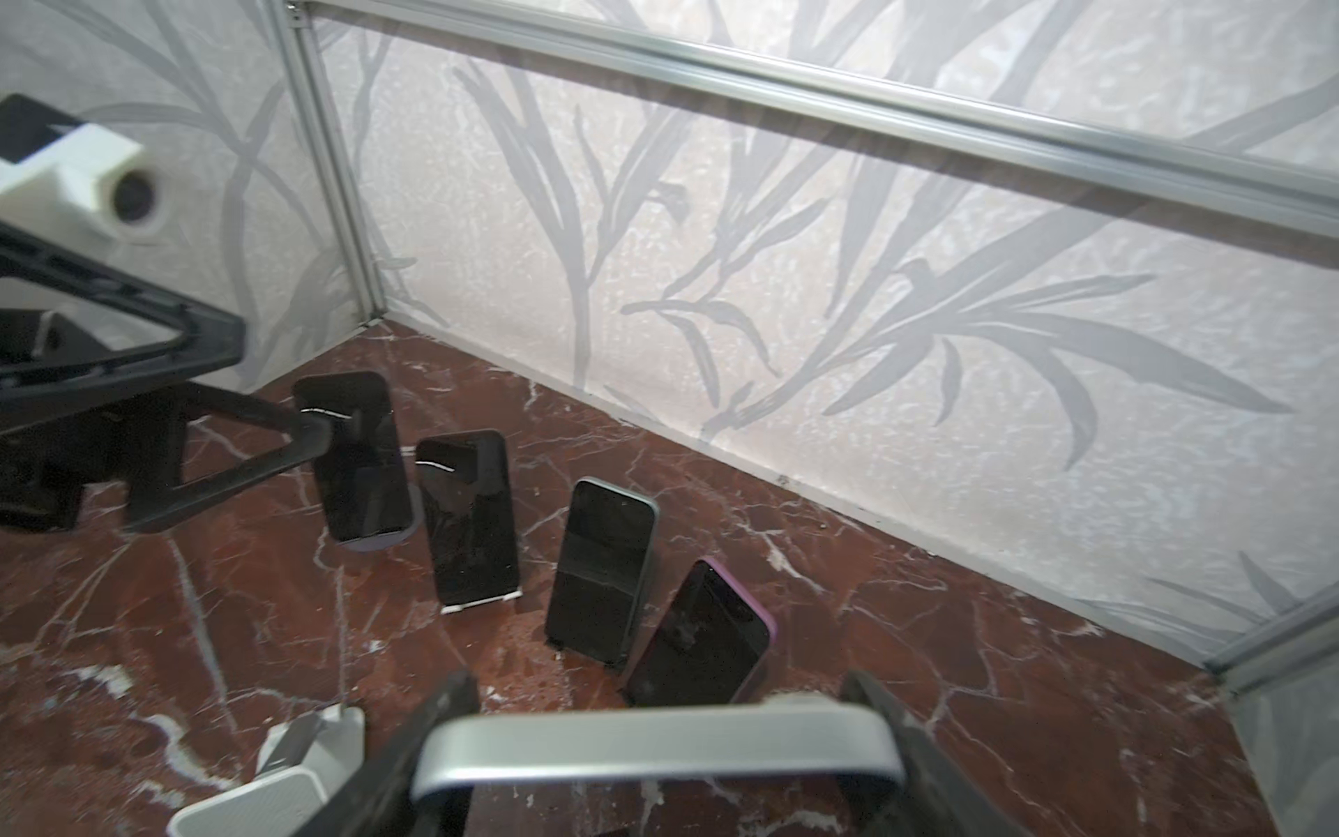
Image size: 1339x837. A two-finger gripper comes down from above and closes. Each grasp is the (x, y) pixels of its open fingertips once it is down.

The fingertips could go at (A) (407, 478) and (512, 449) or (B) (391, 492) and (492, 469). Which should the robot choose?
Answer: A

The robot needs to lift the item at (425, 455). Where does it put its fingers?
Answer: [[407, 476], [515, 453]]

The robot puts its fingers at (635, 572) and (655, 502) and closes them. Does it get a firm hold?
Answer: Yes

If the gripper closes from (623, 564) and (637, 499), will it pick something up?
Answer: Yes

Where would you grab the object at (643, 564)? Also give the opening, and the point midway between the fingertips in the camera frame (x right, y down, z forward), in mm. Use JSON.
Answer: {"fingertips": [[561, 508], [666, 539]], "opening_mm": 88, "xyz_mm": [-31, 76, 377]}

